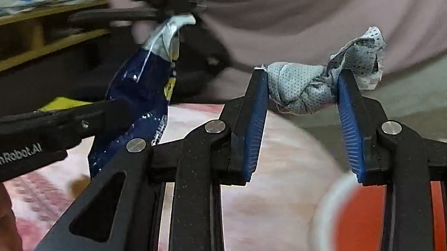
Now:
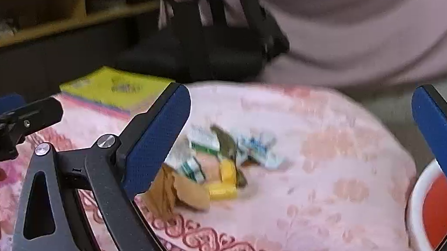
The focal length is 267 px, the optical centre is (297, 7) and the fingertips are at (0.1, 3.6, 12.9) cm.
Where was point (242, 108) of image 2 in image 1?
[170, 128]
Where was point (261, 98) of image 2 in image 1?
[185, 117]
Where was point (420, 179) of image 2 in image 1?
[331, 195]
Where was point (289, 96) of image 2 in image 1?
[210, 113]
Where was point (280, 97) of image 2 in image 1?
[200, 115]
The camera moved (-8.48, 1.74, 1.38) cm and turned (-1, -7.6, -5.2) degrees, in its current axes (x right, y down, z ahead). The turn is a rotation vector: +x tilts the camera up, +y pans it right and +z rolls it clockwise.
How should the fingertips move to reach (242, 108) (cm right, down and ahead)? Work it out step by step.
Match in image 1: (170, 128)
Lens distortion: too large to triangulate
Estimated depth ≈ 35.3 cm
Right of the camera ≈ -7.8 cm
Down from the camera ≈ 14.4 cm
From the fingertips = (right, down, depth) − fingertips = (-7.8, 14.4, 35.3) − (0.1, 3.6, 12.9) = (-7.9, 10.8, 22.4) cm
Would closing now pinch that exact spot? no
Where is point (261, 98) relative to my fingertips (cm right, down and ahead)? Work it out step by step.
Match in image 1: (185, 117)
Lens distortion: too large to triangulate
Estimated depth ≈ 37.2 cm
Right of the camera ≈ -5.2 cm
Down from the camera ≈ 13.3 cm
From the fingertips = (right, down, depth) − fingertips = (-5.2, 13.3, 37.2) − (0.1, 3.6, 12.9) = (-5.3, 9.7, 24.3) cm
Would closing now pinch that exact spot? no
